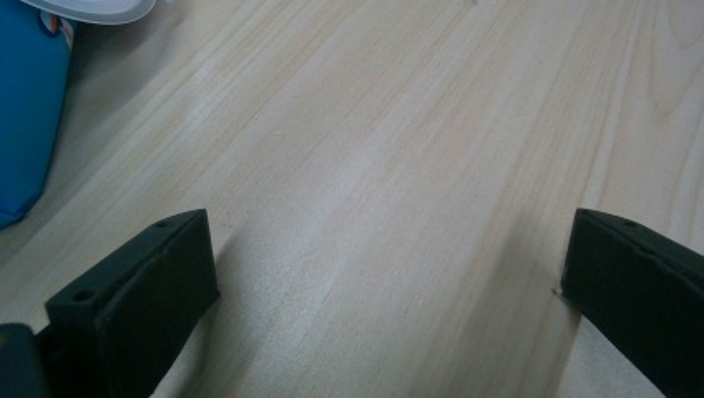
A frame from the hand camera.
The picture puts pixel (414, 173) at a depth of 4.5 in.
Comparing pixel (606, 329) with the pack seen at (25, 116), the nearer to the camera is pixel (606, 329).
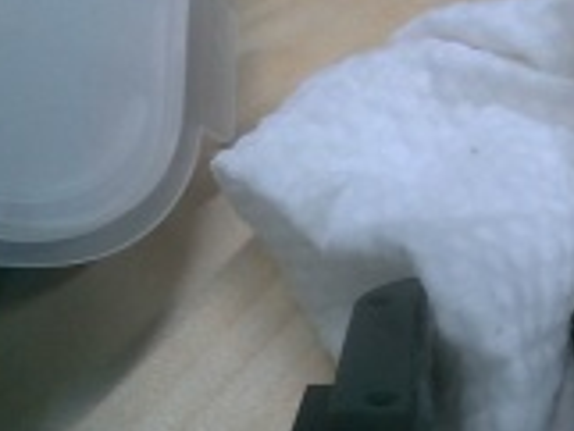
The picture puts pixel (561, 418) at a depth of 3.2 in.
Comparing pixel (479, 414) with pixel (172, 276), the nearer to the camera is pixel (479, 414).
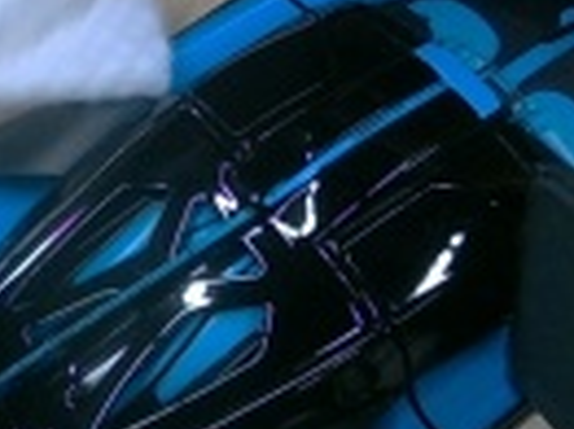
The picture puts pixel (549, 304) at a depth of 3.6 in.
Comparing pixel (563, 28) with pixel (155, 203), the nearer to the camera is pixel (155, 203).
